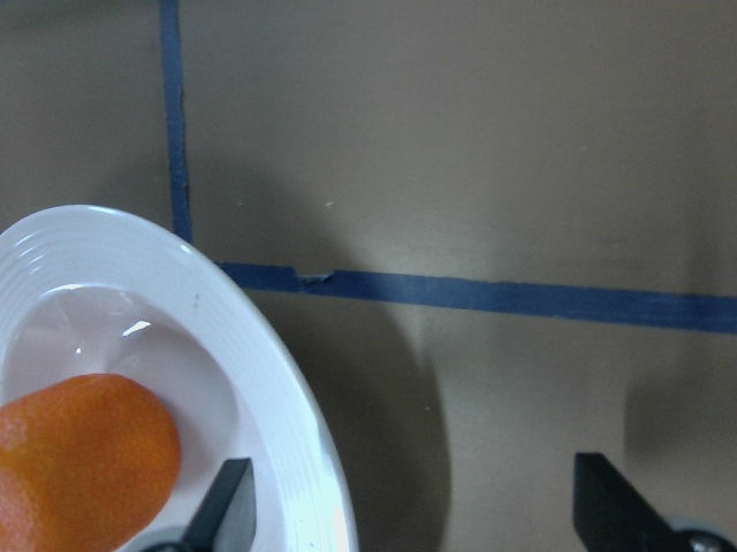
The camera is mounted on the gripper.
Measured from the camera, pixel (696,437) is 147 millimeters away.
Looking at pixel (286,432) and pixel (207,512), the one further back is pixel (286,432).
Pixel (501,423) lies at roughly 171 millimeters from the camera.
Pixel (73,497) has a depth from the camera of 183 millimeters.
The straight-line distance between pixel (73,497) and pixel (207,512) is 96 millimeters.
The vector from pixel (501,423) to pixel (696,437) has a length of 54 millimeters.
